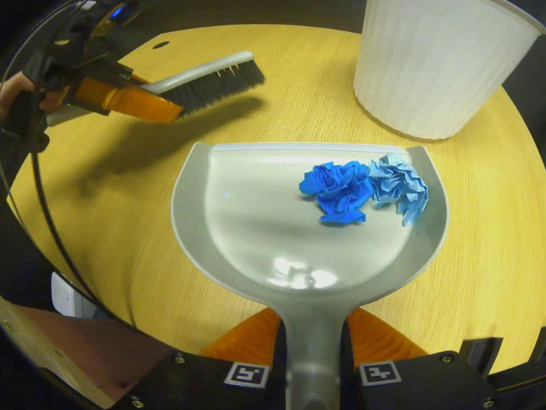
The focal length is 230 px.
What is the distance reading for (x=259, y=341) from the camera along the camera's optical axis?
0.091 m

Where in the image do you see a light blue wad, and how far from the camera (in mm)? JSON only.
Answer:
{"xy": [400, 186], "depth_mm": 154}

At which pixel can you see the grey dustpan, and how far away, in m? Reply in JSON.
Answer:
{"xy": [258, 225], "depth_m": 0.176}

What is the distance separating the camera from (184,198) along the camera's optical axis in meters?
0.167

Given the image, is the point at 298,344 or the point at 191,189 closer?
the point at 298,344

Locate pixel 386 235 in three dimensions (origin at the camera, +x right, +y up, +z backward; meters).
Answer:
(0.085, -0.026, -0.154)

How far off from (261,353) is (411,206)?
154mm

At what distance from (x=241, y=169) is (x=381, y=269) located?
14.9 centimetres

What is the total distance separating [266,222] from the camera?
0.579 ft

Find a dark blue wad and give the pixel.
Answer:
[340,192]

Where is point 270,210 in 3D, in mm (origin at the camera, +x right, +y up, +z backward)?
(-2, -5, -180)

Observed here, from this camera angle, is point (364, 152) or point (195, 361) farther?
point (364, 152)

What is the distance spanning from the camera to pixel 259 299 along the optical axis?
12.5 centimetres

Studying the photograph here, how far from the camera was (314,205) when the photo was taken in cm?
17.6

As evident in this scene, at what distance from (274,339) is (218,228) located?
0.110 metres

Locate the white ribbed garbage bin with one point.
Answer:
(436, 53)

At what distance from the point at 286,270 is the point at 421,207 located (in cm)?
11.7

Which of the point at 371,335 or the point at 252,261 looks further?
the point at 252,261

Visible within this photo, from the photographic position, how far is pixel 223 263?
0.515 ft

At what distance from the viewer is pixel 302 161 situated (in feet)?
0.618

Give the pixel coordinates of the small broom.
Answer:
(213,79)

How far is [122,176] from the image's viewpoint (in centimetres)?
25.8
